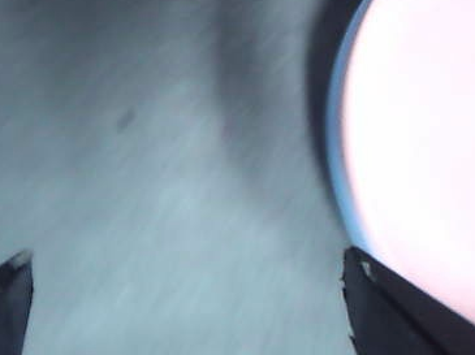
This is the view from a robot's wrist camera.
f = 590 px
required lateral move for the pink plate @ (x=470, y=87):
right
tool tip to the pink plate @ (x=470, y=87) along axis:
17 centimetres
